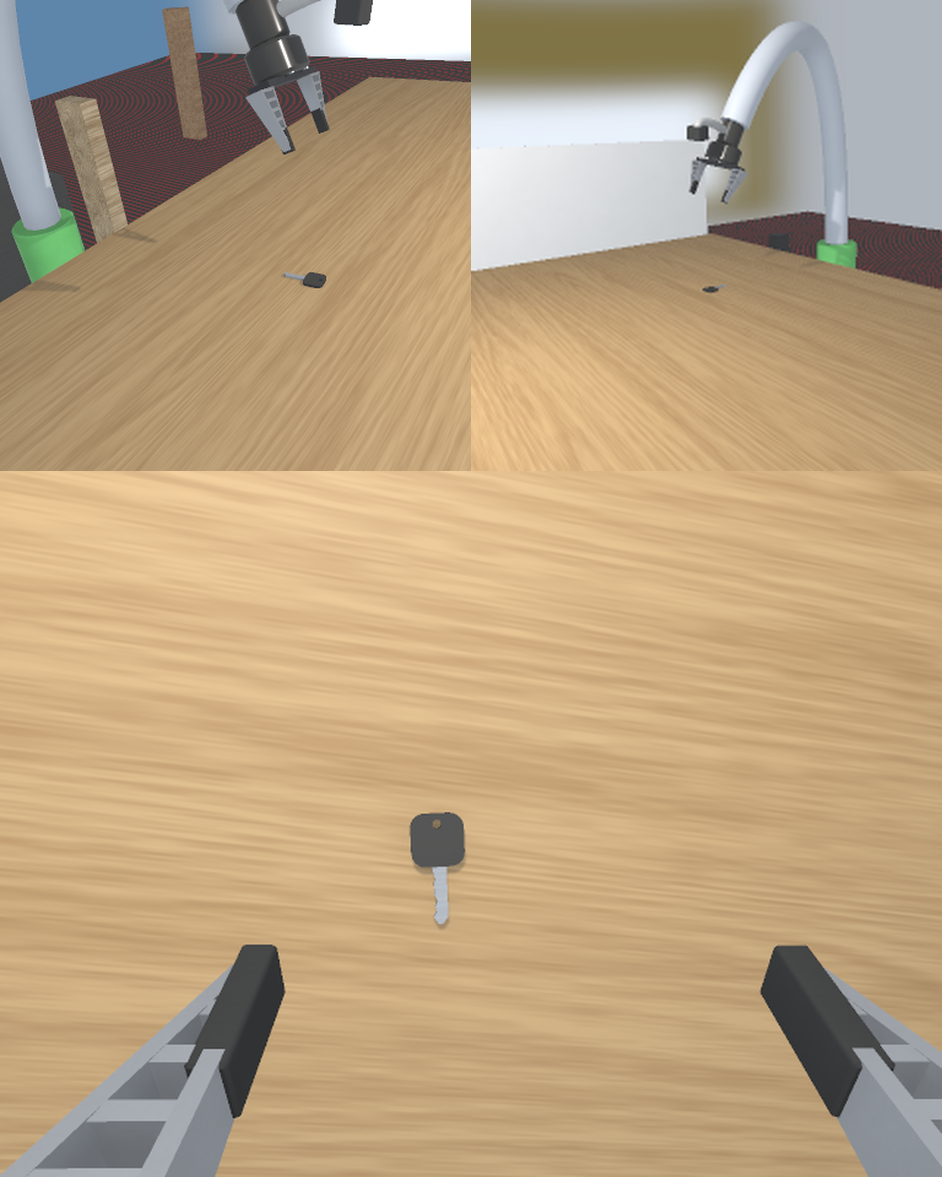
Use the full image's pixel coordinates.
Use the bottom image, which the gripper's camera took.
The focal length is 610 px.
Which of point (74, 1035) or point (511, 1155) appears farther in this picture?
point (511, 1155)

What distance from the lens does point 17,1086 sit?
257 mm

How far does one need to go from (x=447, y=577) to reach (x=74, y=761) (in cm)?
17.1

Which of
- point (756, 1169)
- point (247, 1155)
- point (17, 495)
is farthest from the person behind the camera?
point (756, 1169)

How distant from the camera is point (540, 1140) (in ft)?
0.95

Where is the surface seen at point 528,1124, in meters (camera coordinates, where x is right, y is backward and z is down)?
(0.028, -0.289, 0.143)

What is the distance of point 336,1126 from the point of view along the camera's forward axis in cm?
27.7

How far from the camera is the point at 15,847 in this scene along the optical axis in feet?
0.81

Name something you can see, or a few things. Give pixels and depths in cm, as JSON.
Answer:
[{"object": "key", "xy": [438, 851], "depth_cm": 26.7}]

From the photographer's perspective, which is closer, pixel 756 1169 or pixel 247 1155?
pixel 247 1155

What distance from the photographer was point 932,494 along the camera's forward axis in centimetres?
28.6

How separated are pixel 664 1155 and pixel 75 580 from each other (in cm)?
36.6

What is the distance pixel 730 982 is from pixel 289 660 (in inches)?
9.93

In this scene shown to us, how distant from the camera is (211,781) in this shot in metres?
0.26

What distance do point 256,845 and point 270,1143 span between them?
135 mm

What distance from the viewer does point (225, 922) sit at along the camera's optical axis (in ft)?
0.86

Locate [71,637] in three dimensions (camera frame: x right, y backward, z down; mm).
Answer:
(-159, -243, -74)

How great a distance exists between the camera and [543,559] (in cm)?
26.5
